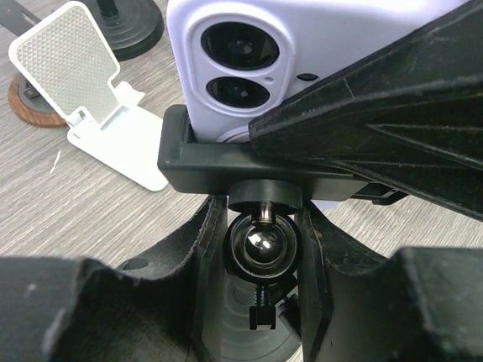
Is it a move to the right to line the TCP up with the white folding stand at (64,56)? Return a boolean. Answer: False
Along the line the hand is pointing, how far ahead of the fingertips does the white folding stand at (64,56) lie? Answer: 5.0 in from the fingertips.
